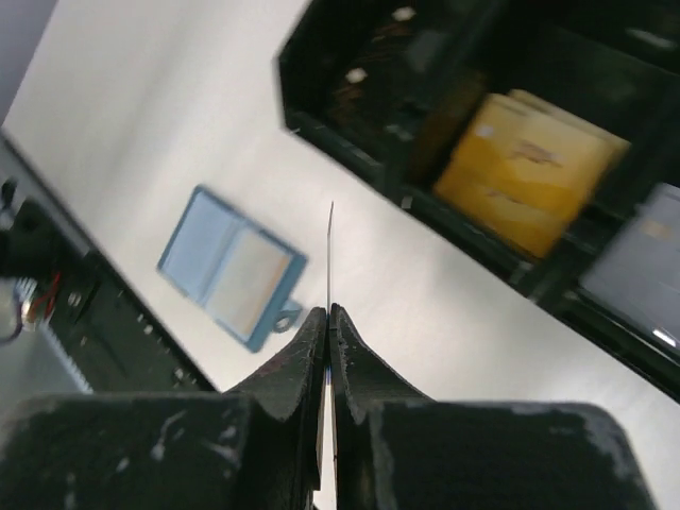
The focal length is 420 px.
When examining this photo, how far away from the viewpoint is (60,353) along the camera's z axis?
0.510 meters

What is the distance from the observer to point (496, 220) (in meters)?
0.293

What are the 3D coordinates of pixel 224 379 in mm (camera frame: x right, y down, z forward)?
(-111, 117, 402)

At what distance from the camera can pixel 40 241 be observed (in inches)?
19.73

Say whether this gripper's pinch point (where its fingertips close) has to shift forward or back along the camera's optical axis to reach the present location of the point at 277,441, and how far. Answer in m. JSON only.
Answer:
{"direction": "back", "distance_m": 0.107}

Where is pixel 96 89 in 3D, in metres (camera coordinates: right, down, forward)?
(-0.314, -0.217, 0.530)

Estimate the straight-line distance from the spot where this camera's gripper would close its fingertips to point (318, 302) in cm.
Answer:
21.5

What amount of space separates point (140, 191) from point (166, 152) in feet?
0.184

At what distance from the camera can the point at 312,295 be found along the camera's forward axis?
36.5 centimetres

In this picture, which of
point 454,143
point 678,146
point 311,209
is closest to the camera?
point 678,146

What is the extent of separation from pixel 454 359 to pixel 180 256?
0.288 metres

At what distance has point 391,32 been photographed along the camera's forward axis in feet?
1.119

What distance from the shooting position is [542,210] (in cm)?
28.0

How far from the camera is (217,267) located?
40.6cm

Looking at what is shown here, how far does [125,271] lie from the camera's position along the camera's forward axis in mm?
475

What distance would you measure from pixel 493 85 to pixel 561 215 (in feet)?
0.348

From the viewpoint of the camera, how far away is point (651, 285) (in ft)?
0.813

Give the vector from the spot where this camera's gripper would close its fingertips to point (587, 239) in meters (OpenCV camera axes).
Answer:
(0.130, -0.030, 0.062)

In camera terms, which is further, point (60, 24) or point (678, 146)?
point (60, 24)

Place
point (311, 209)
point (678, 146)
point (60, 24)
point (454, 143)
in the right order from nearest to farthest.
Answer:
1. point (678, 146)
2. point (454, 143)
3. point (311, 209)
4. point (60, 24)

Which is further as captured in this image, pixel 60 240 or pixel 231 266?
pixel 60 240

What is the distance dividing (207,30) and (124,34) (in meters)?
0.144

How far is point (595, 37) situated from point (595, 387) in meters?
0.232

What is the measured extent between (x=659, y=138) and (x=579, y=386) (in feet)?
0.522

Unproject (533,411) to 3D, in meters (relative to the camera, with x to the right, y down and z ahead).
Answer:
(0.016, 0.012, 0.034)

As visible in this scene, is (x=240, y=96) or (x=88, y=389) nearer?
(x=240, y=96)

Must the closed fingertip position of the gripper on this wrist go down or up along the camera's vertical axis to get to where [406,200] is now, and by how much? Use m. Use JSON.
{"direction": "up", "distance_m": 0.061}
